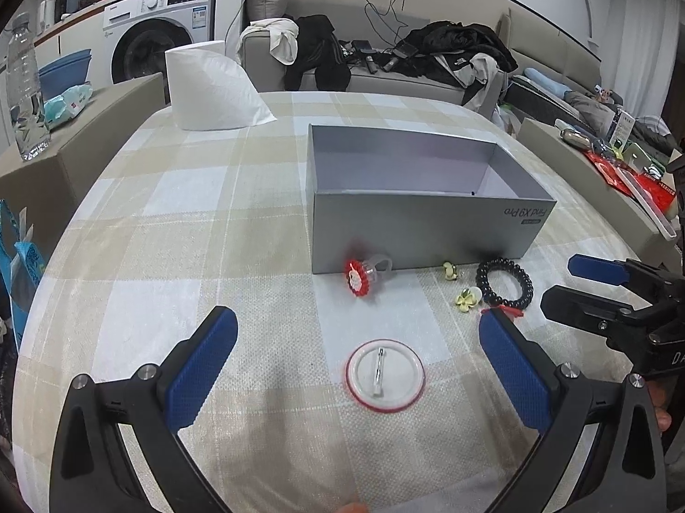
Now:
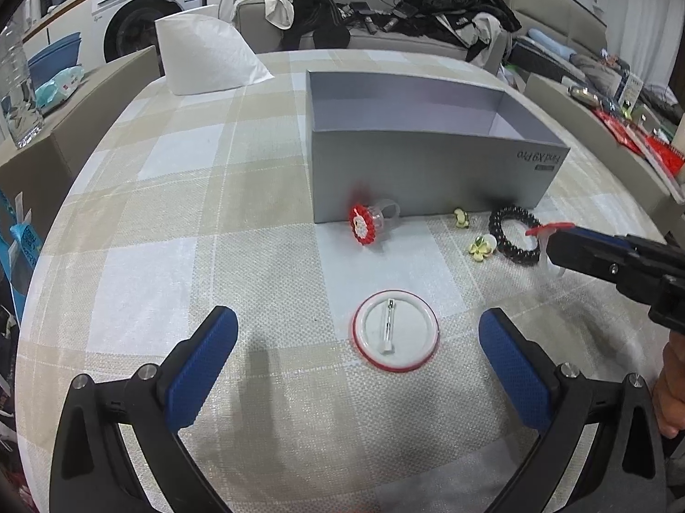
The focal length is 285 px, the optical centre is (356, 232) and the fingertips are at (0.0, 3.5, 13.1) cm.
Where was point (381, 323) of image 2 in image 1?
[372, 369]
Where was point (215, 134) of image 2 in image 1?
[219, 176]
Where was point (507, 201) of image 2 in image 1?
[494, 253]
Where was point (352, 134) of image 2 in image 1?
[350, 197]
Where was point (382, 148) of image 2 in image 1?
[376, 210]
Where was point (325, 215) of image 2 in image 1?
[322, 266]
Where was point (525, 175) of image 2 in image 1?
[512, 229]
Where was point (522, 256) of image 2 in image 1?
[506, 306]
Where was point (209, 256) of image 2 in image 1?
[213, 299]
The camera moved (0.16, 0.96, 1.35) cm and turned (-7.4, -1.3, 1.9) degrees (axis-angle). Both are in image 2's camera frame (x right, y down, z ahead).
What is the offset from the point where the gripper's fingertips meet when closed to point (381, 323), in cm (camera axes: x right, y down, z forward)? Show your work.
Match in image 1: (372, 369)
Lens distortion: small
Corrected for the turn = (372, 369) rotated by (7.4, 1.3, -1.9) degrees = (381, 326)
Disparity in y = 326 - 323 = 3 px, too small to triangulate
Depth by eye ≈ 13.2 cm
Right of the camera ≈ 1.2 cm
Down from the camera ≈ 4.4 cm
From the fingertips = (right, down, depth) - fingertips = (1.2, 4.4, 13.2) - (0.0, 3.5, 13.1) = (1.2, 0.9, 0.1) cm
Is that point where the fingertips would close? yes
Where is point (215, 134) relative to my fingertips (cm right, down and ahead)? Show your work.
Match in image 1: (219, 176)
Lens distortion: too large to triangulate
Depth by eye ≈ 23.3 cm
Right of the camera ≈ -13.3 cm
Down from the camera ≈ -9.3 cm
From the fingertips = (right, down, depth) - fingertips = (-13.3, -9.3, 23.3) - (0.0, 3.5, 13.1) = (-13.3, -12.8, 10.2) cm
Is that point where the fingertips would close? no
